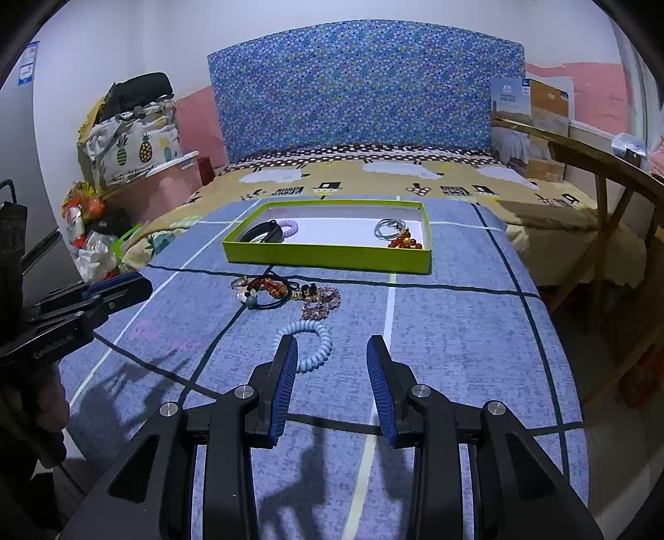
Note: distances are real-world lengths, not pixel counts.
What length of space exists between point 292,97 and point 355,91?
14.12 inches

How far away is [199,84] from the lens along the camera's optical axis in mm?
1139

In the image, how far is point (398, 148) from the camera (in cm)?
126.5

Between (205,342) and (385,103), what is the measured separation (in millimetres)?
1455

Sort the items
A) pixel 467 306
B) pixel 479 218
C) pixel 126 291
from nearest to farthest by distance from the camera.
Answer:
pixel 126 291 → pixel 467 306 → pixel 479 218

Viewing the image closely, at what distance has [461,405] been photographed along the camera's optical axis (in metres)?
0.071

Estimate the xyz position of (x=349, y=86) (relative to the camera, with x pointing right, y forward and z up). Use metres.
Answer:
(0.106, 1.120, 1.067)

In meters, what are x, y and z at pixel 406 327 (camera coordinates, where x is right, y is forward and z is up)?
(0.069, 0.224, -0.044)

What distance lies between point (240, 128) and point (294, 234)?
1381 mm

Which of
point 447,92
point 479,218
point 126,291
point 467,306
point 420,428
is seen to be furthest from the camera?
point 447,92

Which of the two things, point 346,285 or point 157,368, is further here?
point 346,285

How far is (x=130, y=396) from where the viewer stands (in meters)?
0.169

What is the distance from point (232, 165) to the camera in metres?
1.405

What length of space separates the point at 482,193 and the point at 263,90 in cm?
131.5

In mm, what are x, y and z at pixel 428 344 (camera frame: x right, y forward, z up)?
(85, 204, -57)

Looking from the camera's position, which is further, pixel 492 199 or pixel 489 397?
pixel 492 199

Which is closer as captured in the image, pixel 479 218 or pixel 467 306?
pixel 467 306

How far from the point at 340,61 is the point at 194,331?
4.902ft

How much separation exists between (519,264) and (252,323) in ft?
1.117

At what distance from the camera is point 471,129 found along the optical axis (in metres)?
1.137

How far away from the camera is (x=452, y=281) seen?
0.266 m

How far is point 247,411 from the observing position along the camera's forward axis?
7.0 cm

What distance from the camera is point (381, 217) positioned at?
40.8 cm
